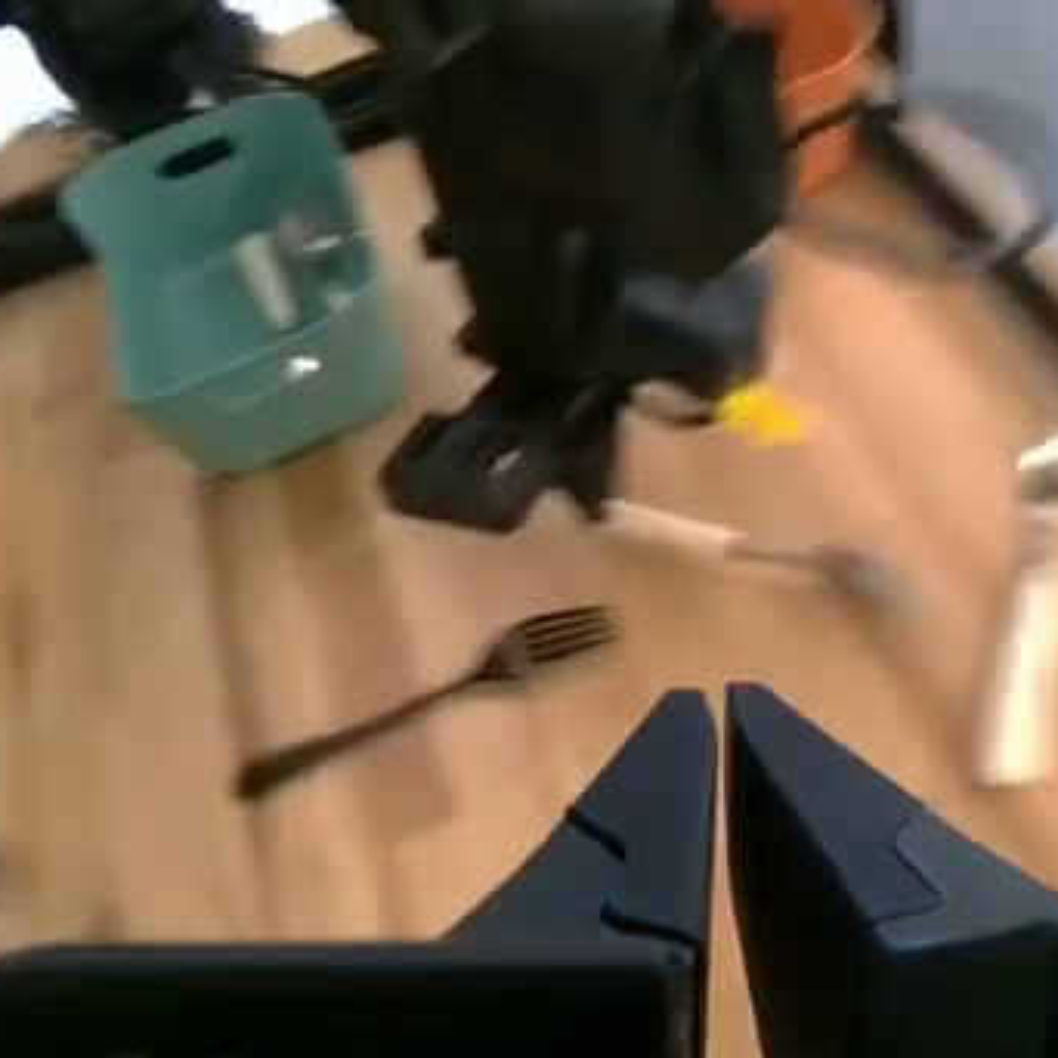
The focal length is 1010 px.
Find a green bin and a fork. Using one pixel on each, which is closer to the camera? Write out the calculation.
Green bin: at (211, 211), depth ≈ 59.1 cm
Fork: at (570, 632), depth ≈ 42.9 cm
Depths: 42.9 < 59.1
Closer: fork
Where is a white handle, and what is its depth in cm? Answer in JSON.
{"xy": [1016, 716], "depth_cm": 37.1}
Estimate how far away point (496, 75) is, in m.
0.266
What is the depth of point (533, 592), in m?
0.444
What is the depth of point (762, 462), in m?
0.459
